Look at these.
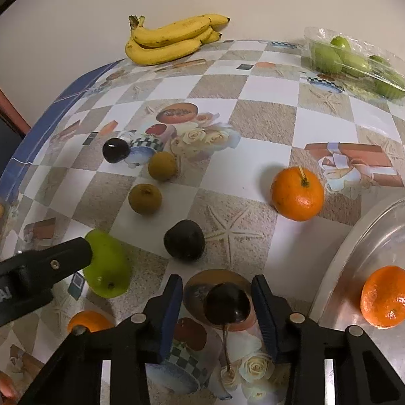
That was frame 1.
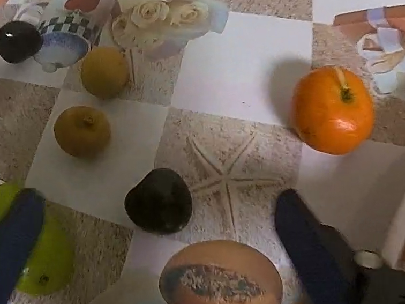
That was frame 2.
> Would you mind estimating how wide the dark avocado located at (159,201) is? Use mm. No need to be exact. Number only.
27
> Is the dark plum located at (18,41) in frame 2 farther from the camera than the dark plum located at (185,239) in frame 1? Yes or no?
Yes.
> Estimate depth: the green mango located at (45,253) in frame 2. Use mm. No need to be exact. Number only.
119
